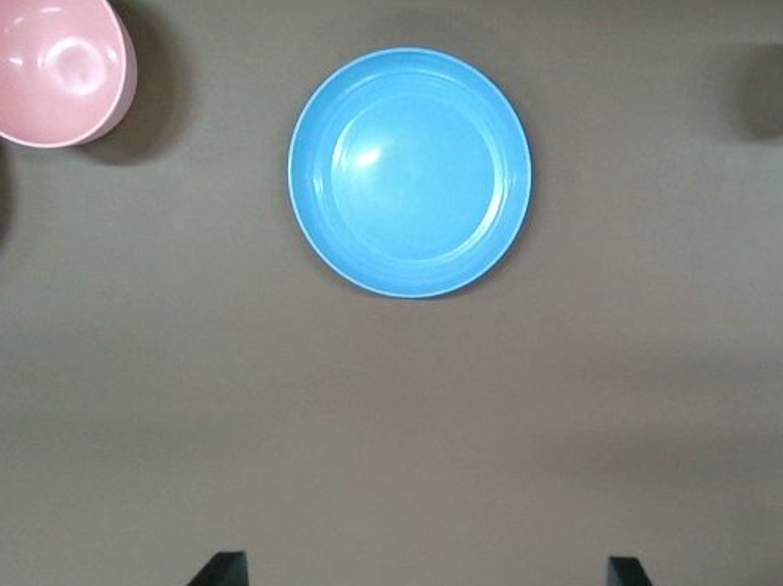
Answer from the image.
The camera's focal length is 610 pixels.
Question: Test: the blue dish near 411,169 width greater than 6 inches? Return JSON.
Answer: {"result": true}

